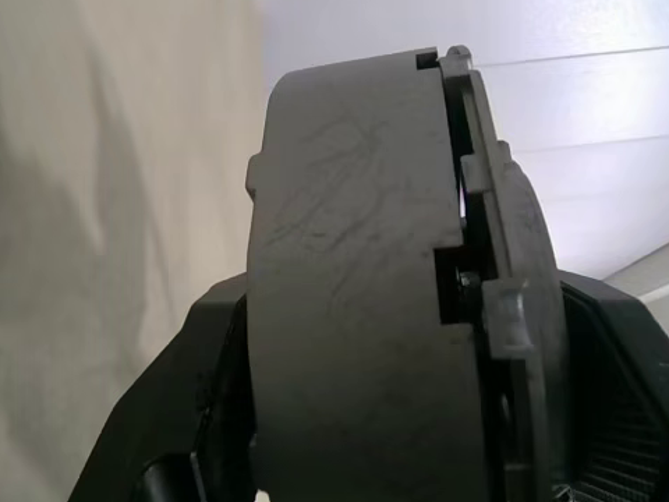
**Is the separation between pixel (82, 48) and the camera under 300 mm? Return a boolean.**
True

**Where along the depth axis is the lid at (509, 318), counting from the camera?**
65 mm from the camera.

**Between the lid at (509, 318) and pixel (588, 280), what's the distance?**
The distance is about 25 mm.

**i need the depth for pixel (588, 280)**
It's about 83 mm away.

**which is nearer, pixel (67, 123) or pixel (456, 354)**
The closer one is pixel (456, 354).

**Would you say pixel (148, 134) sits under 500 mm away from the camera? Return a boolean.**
True

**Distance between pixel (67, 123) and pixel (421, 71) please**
Roughly 124 mm in a straight line.

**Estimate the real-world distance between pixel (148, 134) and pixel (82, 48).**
Somewhere around 55 mm.

